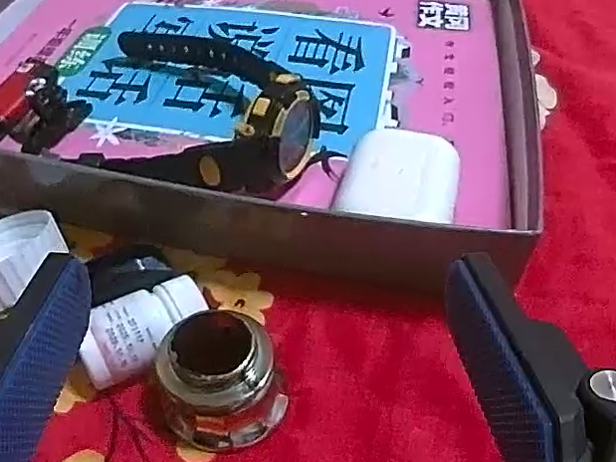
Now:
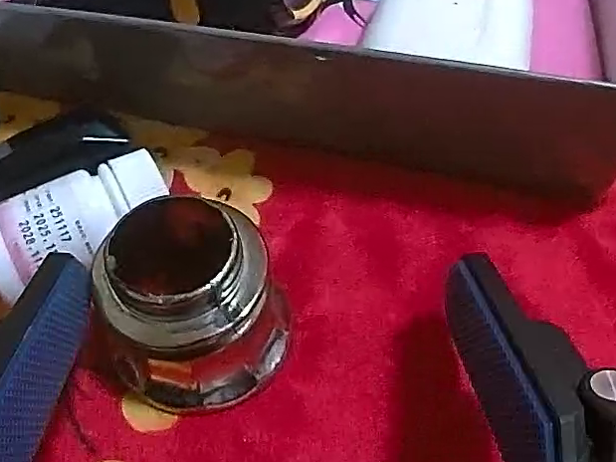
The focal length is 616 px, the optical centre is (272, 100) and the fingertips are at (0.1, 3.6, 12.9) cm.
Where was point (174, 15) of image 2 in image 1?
[203, 179]
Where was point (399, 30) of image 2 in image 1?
[360, 193]
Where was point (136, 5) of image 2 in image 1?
[173, 169]
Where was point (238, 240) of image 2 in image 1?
[255, 338]
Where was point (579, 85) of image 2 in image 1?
[485, 232]
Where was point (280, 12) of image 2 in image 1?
[278, 178]
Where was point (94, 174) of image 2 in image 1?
[152, 292]
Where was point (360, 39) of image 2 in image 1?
[333, 199]
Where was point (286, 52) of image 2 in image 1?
[280, 211]
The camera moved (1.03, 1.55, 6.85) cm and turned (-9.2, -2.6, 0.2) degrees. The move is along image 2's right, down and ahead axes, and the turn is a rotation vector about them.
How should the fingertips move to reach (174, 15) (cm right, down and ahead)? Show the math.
Same point in image 1: (203, 179)
Lens distortion: small
Corrected for the turn = (203, 179) rotated by (9.2, 2.6, -0.2) degrees = (232, 80)
Shift in y = 80 - 15 = 65 px
Pixels from centre = 80 - 100 = -20 px
Depth = (focal length * move down - pixels from centre * move ahead) / shift = (616 * 1.55 - (-20) * 6.85) / 65 = (954.8 - (-137)) / 65 = 1091.8 / 65 = 16.8 cm
Right of the camera = (x - centre x) * depth / focal length = (174 - 272) * 16.8 / 616 = -2.7 cm
Down from the camera = (y - centre y) * depth / focal length = (15 - 100) * 16.8 / 616 = -2.3 cm
From the fingertips = (right, down, depth) - fingertips = (-2.7, -2.3, 16.8) - (0.1, 3.6, 12.9) = (-2.8, -5.9, 3.9) cm
Between the fingers? no
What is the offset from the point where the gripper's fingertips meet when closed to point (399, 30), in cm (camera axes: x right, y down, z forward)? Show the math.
Same point in image 1: (360, 193)
Lens distortion: small
Corrected for the turn = (360, 193) rotated by (9.2, 2.6, -0.2) degrees = (388, 93)
Shift in y = 93 - 30 = 63 px
Pixels from centre = 93 - 100 = -7 px
Depth = (focal length * move down - pixels from centre * move ahead) / shift = (616 * 1.55 - (-7) * 6.85) / 63 = (954.8 - (-47.95)) / 63 = 1002.75 / 63 = 15.9 cm
Right of the camera = (x - centre x) * depth / focal length = (399 - 272) * 15.9 / 616 = 3.3 cm
Down from the camera = (y - centre y) * depth / focal length = (30 - 100) * 15.9 / 616 = -1.8 cm
From the fingertips = (right, down, depth) - fingertips = (3.3, -1.8, 15.9) - (0.1, 3.6, 12.9) = (3.2, -5.4, 3.0) cm
Between the fingers? no
